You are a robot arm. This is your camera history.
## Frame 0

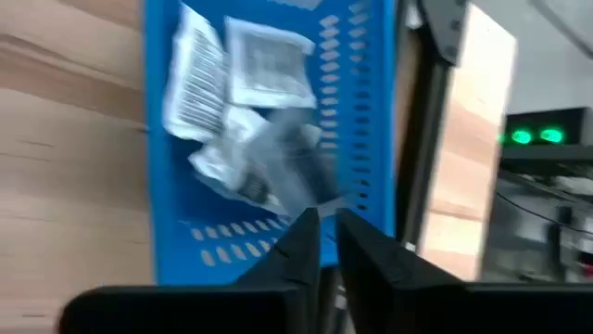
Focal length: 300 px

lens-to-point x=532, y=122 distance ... 127.4cm
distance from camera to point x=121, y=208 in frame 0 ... 15.1cm
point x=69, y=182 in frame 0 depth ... 14.0cm
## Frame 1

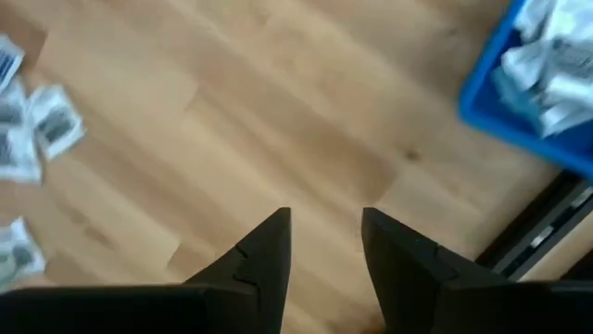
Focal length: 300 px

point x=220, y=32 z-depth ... 23.1cm
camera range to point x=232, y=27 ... 22.9cm
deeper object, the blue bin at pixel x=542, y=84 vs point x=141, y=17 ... point x=141, y=17
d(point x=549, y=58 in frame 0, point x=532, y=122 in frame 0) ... 113.7cm
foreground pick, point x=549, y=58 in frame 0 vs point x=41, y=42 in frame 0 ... point x=41, y=42 in frame 0
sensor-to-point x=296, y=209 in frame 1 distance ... 24.9cm
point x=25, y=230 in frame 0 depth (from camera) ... 13.3cm
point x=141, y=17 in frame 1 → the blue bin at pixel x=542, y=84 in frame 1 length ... 28.2cm
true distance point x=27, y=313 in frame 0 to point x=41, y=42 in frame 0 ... 12.2cm
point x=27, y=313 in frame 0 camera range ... 13.5cm
